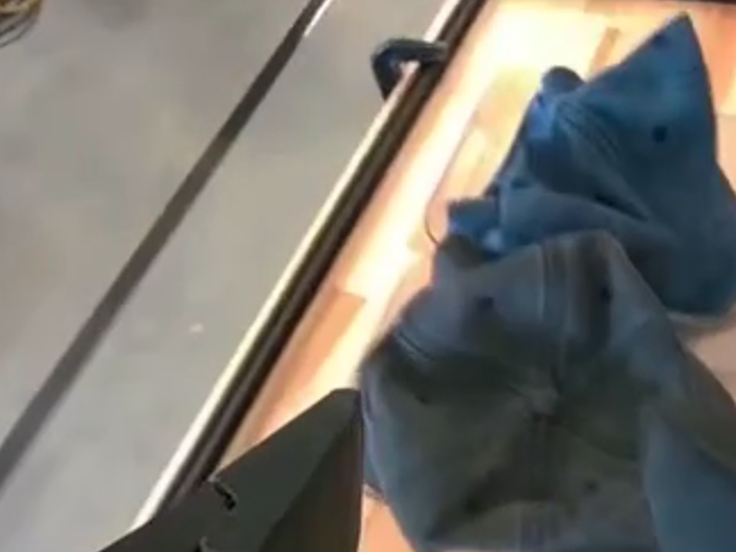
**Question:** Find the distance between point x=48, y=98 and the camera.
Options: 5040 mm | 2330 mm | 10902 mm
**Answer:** 2330 mm

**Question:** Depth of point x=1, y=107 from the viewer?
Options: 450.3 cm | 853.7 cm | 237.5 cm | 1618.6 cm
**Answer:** 237.5 cm

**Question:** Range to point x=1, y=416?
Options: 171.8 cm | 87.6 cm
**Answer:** 171.8 cm

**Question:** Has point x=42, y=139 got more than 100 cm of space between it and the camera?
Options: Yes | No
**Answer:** Yes

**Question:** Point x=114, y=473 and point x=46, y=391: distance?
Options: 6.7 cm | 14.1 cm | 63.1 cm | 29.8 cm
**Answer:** 29.8 cm

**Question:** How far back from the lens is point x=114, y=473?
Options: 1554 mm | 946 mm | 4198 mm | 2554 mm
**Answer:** 1554 mm

